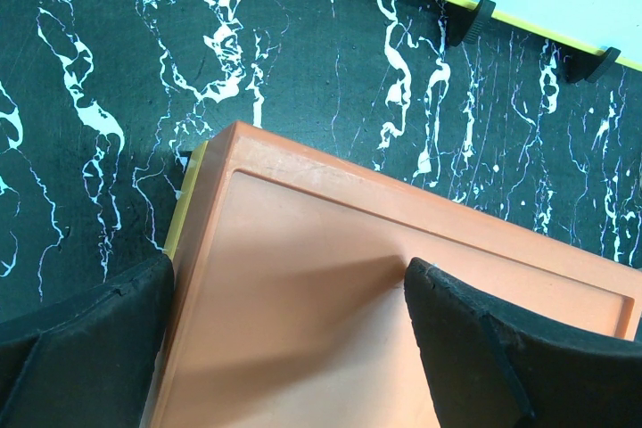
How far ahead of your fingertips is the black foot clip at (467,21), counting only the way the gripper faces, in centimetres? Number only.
22.5
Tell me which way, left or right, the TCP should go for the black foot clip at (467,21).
right
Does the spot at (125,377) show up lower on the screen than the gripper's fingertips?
yes
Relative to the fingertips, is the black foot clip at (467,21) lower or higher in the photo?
higher
